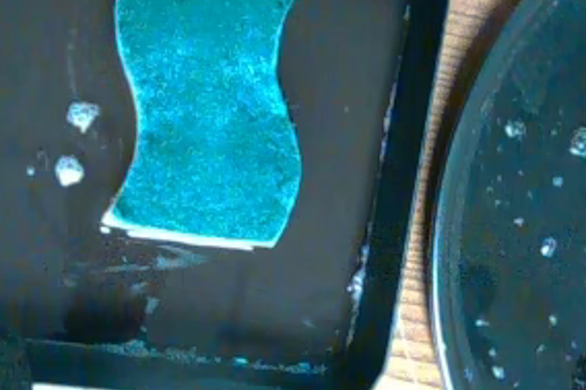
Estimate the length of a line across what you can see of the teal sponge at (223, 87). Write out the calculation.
Actual size ≈ 6.4 cm
Endpoints: (128, 82), (282, 91)
Size in pixels = √((282 − 128)² + (91 − 82)²) = 154 px
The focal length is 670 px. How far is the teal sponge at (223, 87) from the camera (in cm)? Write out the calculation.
Depth = focal length × actual size / size in pixels = 670 × 6.4 / 154 = 27.8 cm
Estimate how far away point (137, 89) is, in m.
0.272
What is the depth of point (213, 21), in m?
0.281
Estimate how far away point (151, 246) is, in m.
0.276
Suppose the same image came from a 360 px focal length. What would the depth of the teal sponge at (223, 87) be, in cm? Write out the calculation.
Depth = focal length × actual size / size in pixels = 360 × 6.4 / 154 = 15.0 cm
